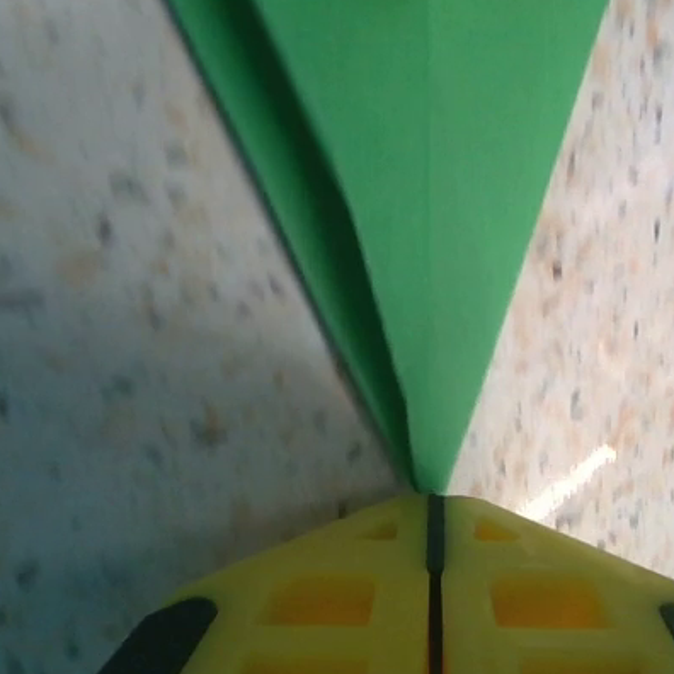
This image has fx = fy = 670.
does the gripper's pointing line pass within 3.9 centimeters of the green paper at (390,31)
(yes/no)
no

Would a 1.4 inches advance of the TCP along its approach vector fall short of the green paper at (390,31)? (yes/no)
no

